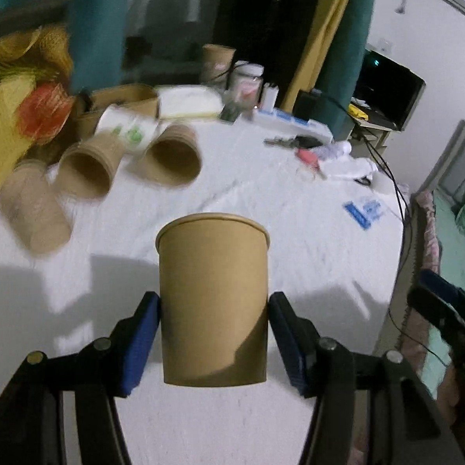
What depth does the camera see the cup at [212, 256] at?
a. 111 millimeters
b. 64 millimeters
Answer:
a
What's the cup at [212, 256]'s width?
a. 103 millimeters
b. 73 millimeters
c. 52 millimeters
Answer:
c
